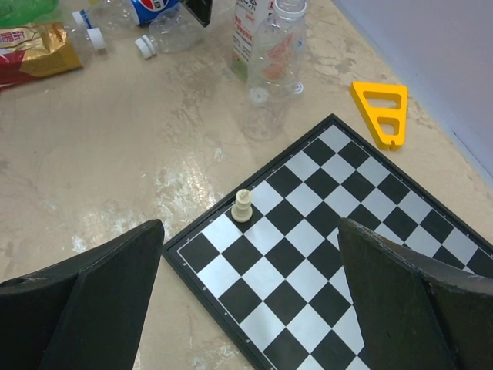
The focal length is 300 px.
Prompt: To back the gripper away from the chessboard at (267,277) along the image's horizontal axis, should it move left or right?
Response: Left

Prompt: From the chessboard at (267,277), which vertical direction in the image leads to the labelled bottle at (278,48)? Say up or down.
Response: Up

Prompt: Should the gripper move right or left so that it ends up farther from the labelled bottle?
Response: Left

